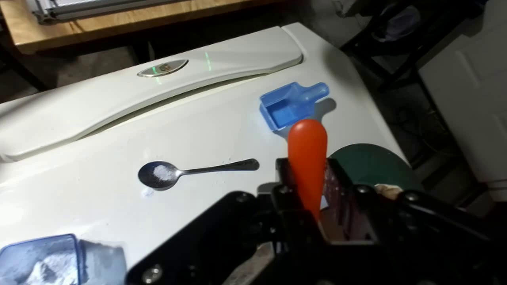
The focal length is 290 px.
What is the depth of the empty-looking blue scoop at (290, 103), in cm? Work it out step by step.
Real size ≈ 11.8 cm
Endpoints: (263, 115), (328, 87)
Size in pixels = √((328 − 263)² + (115 − 87)²) = 71 px
Depth = focal length × real size ÷ size in pixels = 290 × 11.8 ÷ 71 = 48.2 cm
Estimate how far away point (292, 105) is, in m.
0.504
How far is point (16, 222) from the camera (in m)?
0.365
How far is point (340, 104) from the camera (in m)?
0.538
